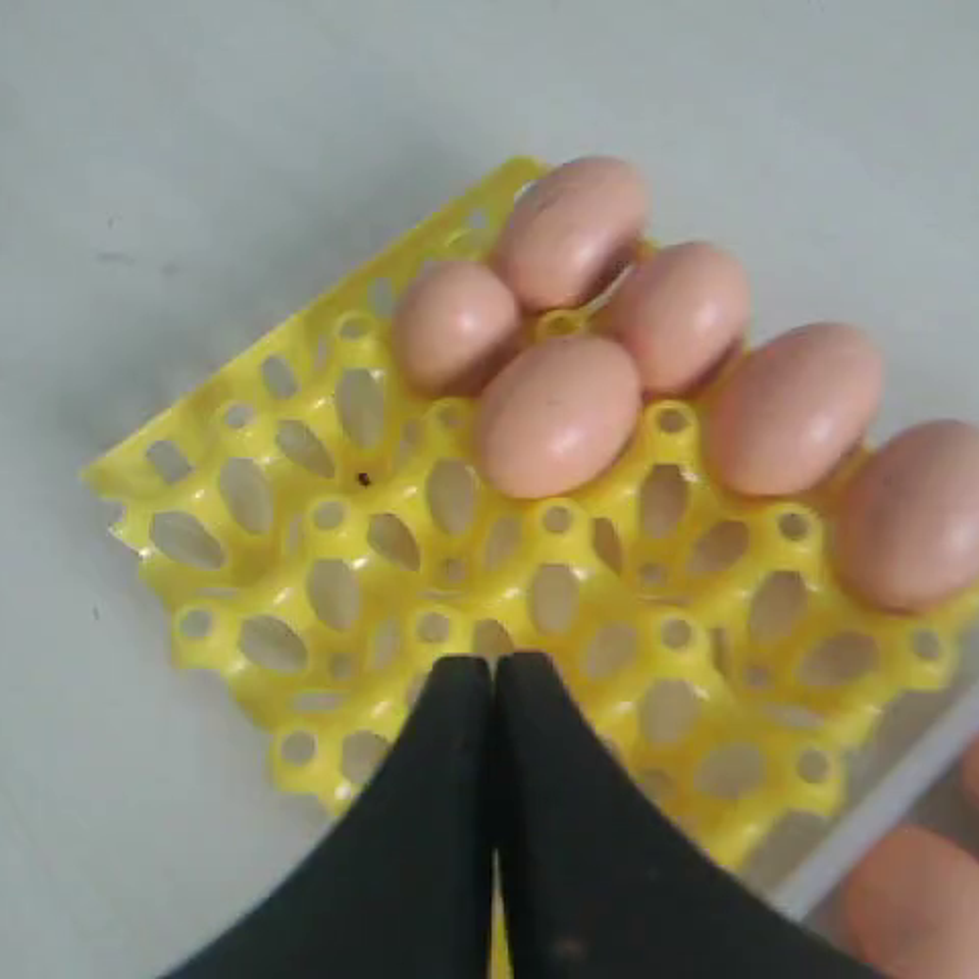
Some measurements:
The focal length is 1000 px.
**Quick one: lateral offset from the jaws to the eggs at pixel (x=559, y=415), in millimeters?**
right: 23 mm

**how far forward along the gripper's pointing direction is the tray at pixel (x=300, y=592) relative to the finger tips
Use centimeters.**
around 15.7 cm

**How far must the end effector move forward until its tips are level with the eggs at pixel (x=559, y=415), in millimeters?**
around 162 mm

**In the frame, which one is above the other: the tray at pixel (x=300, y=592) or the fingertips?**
the tray at pixel (x=300, y=592)

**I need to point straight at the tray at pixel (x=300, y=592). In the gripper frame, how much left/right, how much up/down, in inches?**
left: 2.0 in and down: 2.6 in

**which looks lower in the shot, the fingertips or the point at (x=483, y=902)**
the point at (x=483, y=902)

